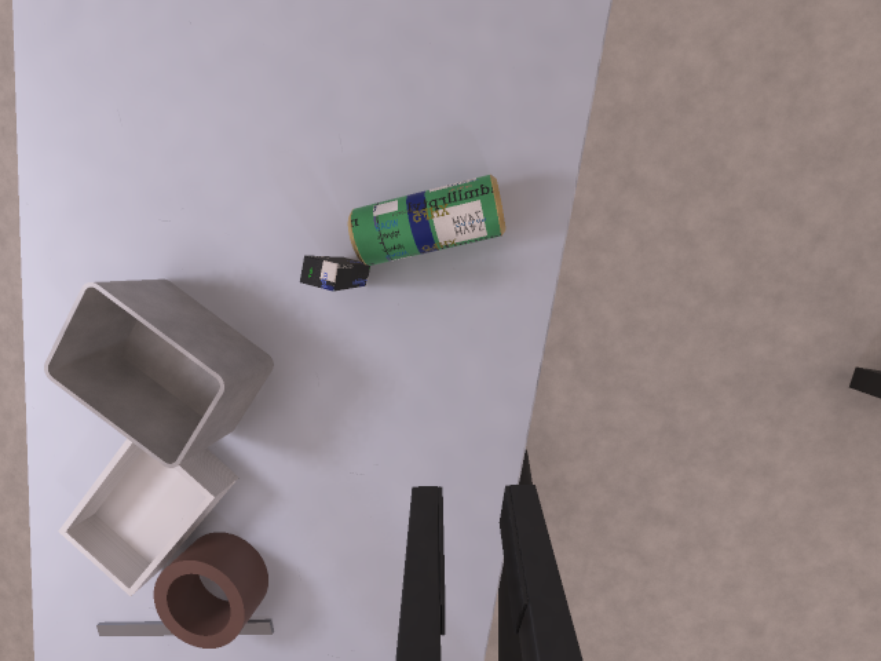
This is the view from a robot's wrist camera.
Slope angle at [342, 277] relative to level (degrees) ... 89 deg
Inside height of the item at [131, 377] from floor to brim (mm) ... 78 mm
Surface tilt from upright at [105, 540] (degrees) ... 0 deg
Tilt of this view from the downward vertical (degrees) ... 12 deg
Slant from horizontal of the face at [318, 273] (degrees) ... 0 deg
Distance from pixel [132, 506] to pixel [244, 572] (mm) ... 164 mm
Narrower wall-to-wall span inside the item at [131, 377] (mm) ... 102 mm
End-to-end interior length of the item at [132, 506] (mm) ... 161 mm
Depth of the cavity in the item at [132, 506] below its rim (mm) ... 35 mm
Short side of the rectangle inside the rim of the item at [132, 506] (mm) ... 97 mm
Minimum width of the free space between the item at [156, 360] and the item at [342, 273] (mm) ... 116 mm
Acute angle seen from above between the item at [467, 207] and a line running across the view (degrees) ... 12 deg
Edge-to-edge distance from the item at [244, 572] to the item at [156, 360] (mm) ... 125 mm
